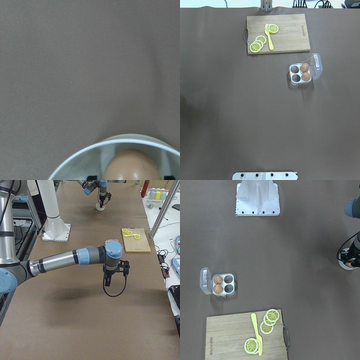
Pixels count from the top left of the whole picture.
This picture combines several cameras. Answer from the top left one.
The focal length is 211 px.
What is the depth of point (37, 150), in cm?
17.8
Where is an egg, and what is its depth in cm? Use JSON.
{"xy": [132, 166], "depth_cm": 14.5}
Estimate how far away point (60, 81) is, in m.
0.173
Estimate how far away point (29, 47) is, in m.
0.175
